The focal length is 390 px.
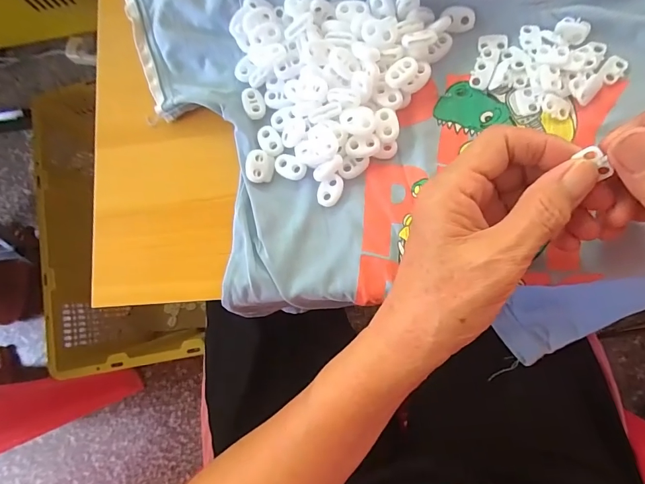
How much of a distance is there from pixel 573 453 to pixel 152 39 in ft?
1.556

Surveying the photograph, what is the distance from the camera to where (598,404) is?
325 mm

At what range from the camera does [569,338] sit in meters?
0.330

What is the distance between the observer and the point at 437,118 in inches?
10.30

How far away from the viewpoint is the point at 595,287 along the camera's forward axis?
328 millimetres

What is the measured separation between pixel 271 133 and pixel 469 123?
0.133m

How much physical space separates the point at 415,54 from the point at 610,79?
0.122 m

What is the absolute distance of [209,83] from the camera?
285 millimetres

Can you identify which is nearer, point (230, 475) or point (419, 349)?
point (419, 349)

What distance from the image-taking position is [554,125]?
0.811 feet

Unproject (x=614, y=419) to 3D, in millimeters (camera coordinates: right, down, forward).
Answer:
(238, 145, 319)

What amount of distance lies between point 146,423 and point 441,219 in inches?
33.10

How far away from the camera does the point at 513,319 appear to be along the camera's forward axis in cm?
35.3

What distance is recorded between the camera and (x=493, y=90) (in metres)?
0.256

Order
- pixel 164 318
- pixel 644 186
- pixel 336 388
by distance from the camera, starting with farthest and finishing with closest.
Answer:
pixel 164 318 → pixel 336 388 → pixel 644 186

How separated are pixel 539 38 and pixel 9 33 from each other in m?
1.194

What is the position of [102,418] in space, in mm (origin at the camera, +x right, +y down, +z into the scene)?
(-463, 372, 825)

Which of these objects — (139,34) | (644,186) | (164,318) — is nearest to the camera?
(644,186)

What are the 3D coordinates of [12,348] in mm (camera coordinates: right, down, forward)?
(-688, 235, 869)

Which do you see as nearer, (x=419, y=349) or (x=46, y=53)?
(x=419, y=349)

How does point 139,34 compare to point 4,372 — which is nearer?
point 139,34

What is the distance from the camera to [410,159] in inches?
10.21

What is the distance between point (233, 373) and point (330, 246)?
8.07 inches
